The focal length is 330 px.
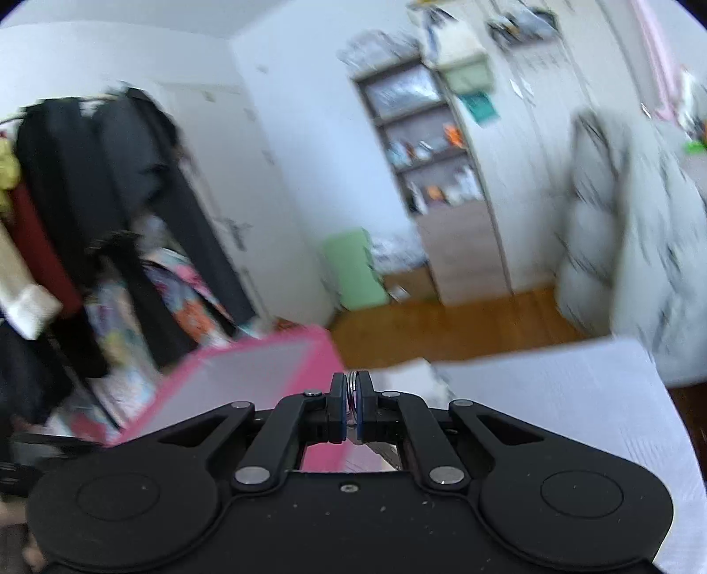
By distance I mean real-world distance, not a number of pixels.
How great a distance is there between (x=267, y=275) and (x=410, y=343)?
3.067 feet

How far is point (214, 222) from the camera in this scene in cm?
161.9

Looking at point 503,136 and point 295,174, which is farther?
point 295,174

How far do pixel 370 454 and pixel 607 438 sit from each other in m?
0.22

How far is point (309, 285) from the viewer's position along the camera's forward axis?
2.34 meters

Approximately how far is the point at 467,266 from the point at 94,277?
183.4 cm

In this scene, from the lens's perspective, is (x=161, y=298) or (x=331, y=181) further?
(x=331, y=181)

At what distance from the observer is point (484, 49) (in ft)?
3.76

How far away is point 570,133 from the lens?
1292mm

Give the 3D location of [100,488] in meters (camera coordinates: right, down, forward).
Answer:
(-0.048, 0.035, 0.043)

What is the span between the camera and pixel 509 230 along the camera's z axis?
168.4cm

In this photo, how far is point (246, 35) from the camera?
5.845 feet

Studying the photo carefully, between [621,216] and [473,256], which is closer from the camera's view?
[621,216]

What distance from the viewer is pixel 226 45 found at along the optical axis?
1845 mm

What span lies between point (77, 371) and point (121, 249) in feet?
1.50

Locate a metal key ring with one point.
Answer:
[352, 384]

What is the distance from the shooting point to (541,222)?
158.6cm

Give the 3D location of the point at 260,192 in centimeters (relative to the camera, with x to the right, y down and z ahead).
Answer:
(-59.6, -75.2, 202.9)
